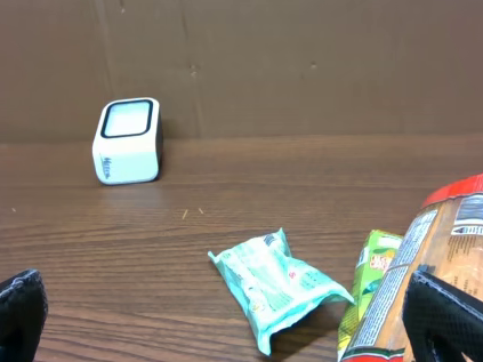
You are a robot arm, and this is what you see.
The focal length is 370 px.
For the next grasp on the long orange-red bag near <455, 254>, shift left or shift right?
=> I'm going with right.
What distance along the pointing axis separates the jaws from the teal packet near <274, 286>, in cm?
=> Roughly 15.2 centimeters.
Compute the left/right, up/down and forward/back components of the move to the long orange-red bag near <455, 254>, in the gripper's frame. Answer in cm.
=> You'd move 15.2 centimeters to the right, 8.8 centimeters down and 12.1 centimeters forward.
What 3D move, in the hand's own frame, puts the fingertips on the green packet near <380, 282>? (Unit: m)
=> In the end effector's own frame, reaching the green packet near <380, 282> takes a move of 0.108 meters to the right, 0.113 meters down and 0.122 meters forward.
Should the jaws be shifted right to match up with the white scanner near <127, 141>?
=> no
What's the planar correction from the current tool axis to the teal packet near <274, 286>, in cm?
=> To center the teal packet near <274, 286> on the tool axis, the gripper moves 4.0 centimeters to the right and 14.5 centimeters down.
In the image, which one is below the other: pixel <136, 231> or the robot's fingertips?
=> In the image, the robot's fingertips are below pixel <136, 231>.
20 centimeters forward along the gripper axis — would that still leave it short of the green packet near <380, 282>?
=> no
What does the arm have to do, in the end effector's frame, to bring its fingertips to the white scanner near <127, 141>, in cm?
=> Measured from the fingertips in the gripper's frame, the white scanner near <127, 141> lies 13.3 centimeters to the left, 12.2 centimeters down and 39.6 centimeters forward.
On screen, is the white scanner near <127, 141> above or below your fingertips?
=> In the image, the white scanner near <127, 141> is above the fingertips.
